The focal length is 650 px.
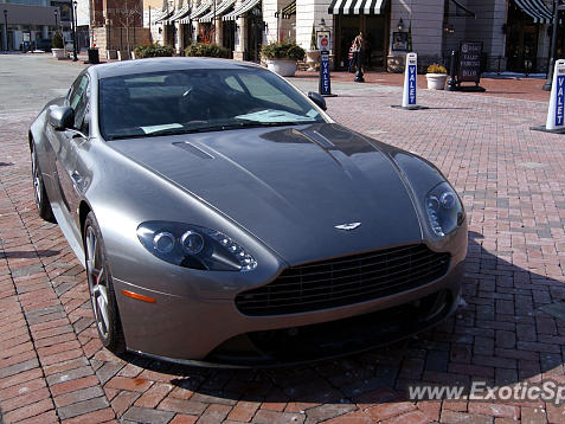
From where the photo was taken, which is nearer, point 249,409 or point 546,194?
point 249,409

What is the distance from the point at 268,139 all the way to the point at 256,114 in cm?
56

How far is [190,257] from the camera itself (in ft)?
9.59

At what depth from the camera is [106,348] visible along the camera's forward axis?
11.8ft

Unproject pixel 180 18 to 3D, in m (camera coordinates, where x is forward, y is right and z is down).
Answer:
(49.27, -7.63, -14.54)

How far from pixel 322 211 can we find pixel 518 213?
3.65m

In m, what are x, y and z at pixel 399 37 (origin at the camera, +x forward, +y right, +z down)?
(30.41, 5.52, -8.23)

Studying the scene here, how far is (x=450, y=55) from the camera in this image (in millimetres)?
20035

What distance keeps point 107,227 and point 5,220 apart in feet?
11.2

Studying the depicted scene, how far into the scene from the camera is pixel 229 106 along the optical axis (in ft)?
15.0

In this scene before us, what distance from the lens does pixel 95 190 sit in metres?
3.52

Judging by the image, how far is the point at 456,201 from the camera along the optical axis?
3.63 m

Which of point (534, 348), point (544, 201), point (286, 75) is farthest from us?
point (286, 75)

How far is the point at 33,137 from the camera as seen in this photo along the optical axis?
6150 mm

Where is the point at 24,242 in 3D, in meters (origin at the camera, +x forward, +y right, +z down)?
(5.52, -2.14, 0.25)

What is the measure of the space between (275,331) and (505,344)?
4.64 feet

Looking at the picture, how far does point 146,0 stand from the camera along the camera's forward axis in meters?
59.3

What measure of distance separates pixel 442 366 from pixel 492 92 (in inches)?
714

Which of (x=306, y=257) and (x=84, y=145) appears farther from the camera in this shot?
(x=84, y=145)

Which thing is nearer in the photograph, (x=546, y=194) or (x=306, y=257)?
(x=306, y=257)

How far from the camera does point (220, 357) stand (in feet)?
9.71

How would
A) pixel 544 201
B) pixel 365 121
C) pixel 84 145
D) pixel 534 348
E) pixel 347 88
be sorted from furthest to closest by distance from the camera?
pixel 347 88 → pixel 365 121 → pixel 544 201 → pixel 84 145 → pixel 534 348

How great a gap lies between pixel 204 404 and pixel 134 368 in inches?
21.3
